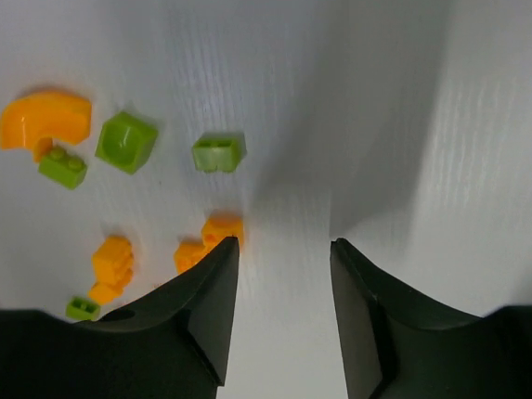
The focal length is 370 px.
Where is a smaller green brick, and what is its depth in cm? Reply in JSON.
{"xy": [64, 168], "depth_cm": 15.1}
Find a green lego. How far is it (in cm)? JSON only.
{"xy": [126, 140], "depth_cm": 13.7}
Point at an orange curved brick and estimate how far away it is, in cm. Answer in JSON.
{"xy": [39, 117], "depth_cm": 14.0}
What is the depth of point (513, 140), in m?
0.12
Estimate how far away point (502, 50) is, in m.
0.11
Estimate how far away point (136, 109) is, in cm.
13.7
